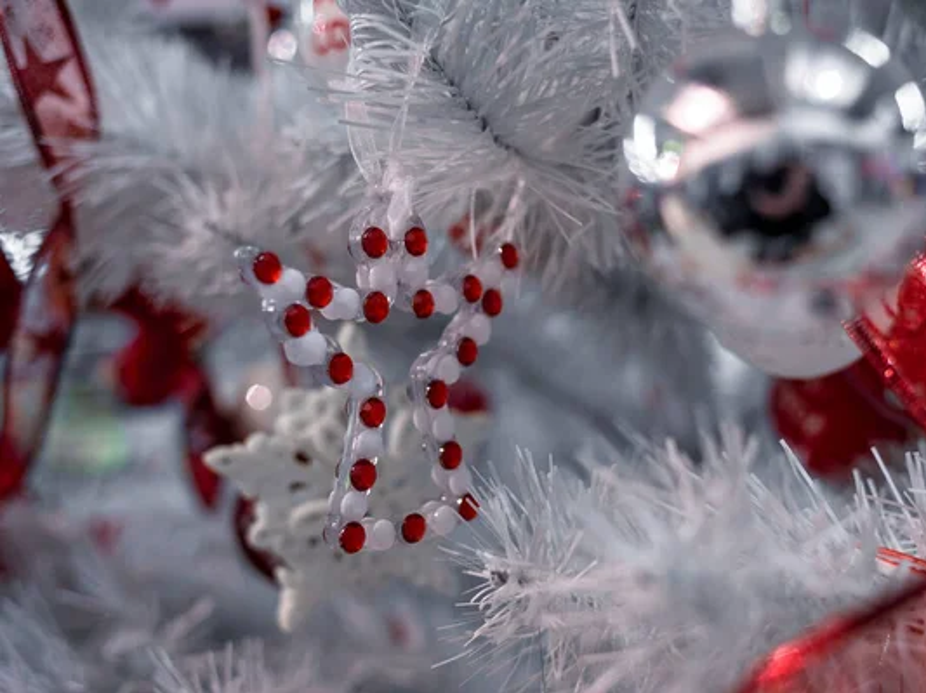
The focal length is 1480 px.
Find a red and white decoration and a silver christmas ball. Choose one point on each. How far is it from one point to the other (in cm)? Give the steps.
Red and white decoration: at (362, 381), depth ≈ 35.6 cm
Silver christmas ball: at (780, 190), depth ≈ 29.0 cm
Offset in the image plane ≈ 9.7 cm
Depth offset = 35.6 − 29.0 = 6.6 cm
Total distance = √(offset in the image plane² + depth offset²) = √(9.7² + 6.6²) = 11.7 cm
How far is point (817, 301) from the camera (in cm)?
29.9
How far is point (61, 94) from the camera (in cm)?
41.3
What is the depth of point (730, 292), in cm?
30.0
